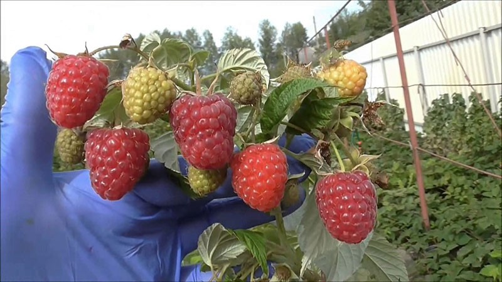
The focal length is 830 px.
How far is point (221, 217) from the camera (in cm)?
40.0
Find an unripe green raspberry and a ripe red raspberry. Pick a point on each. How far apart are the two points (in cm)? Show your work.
Unripe green raspberry: pixel (147, 94), depth ~ 30.3 cm
Ripe red raspberry: pixel (347, 205), depth ~ 31.7 cm
Difference across the image ~ 8.5 cm
Depth difference = 31.7 - 30.3 = 1.4 cm
Total distance = sqrt(difference across the image**2 + depth difference**2) = sqrt(8.5**2 + 1.4**2) = 8.6 cm
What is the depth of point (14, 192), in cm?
33.7
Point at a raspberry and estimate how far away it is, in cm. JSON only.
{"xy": [75, 89], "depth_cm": 30.5}
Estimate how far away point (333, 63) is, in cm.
35.9
